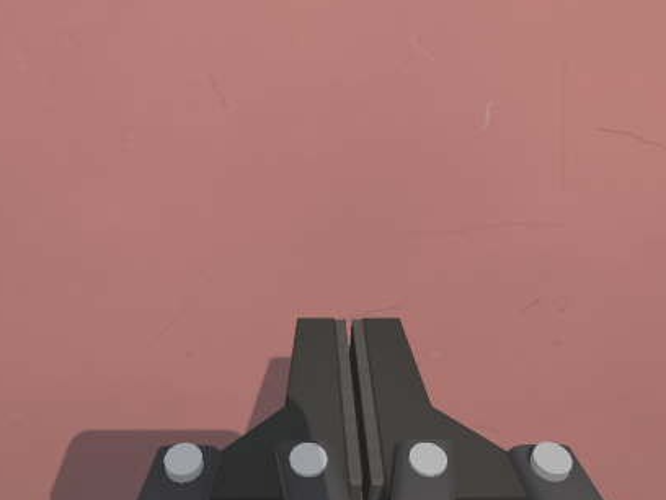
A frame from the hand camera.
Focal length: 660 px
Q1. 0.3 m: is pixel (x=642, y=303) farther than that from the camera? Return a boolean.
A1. false

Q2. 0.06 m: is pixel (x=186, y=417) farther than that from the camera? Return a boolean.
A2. true

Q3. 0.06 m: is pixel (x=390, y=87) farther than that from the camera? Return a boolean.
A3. true

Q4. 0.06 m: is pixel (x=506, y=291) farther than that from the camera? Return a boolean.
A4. true

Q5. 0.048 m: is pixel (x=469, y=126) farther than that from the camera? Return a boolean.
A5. true

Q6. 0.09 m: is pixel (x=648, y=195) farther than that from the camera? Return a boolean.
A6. true

